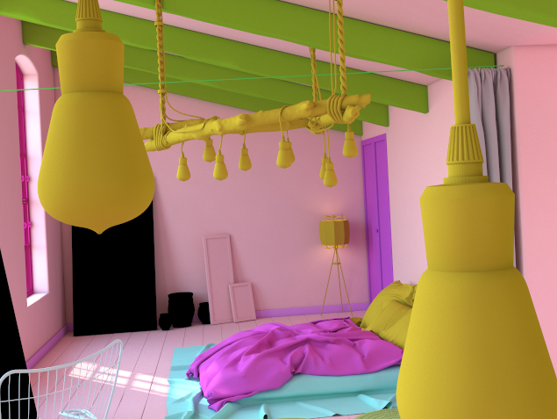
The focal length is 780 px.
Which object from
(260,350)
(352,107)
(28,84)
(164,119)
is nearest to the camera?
(352,107)

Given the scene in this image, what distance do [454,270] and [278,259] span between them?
37.0ft

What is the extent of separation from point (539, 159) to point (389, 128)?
13.7 ft

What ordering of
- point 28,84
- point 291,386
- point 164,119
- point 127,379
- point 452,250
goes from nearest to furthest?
point 452,250 < point 164,119 < point 291,386 < point 127,379 < point 28,84

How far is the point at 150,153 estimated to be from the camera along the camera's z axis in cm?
1152

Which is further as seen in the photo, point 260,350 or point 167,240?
point 167,240

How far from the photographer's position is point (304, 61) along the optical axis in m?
7.98

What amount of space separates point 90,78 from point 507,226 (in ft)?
1.27

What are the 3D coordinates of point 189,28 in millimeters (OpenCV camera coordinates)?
(-899, -1820, 7811)

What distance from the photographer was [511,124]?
589 cm

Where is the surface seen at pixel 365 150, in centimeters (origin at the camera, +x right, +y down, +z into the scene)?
(131, -88, 1162)

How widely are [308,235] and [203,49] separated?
4.53m

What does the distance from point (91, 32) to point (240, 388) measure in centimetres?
662

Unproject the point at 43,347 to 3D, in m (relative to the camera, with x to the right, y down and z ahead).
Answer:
(-2.91, 1.70, 9.84)

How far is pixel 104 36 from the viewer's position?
0.68 metres

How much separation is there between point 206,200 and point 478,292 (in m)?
11.2

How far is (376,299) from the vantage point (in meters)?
8.76

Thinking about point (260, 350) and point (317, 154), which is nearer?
point (260, 350)

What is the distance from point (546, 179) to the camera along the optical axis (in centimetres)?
582

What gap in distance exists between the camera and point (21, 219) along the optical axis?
908 cm

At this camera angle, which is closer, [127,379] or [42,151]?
[127,379]

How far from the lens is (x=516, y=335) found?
1.49 ft

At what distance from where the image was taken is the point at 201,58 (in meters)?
7.88
